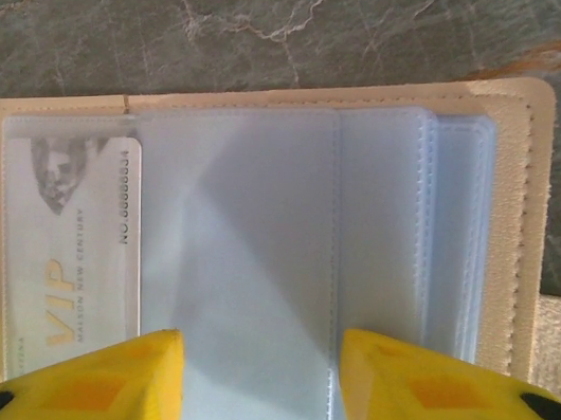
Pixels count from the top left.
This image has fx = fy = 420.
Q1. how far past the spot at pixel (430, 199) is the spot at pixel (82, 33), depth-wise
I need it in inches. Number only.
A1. 1.5

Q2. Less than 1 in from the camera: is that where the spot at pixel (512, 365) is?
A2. no

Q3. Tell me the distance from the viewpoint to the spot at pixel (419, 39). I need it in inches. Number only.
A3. 3.5

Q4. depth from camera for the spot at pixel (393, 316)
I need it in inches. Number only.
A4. 3.5

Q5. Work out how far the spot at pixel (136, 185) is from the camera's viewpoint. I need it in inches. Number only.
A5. 4.3

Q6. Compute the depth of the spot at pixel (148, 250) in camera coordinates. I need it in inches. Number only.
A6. 4.3

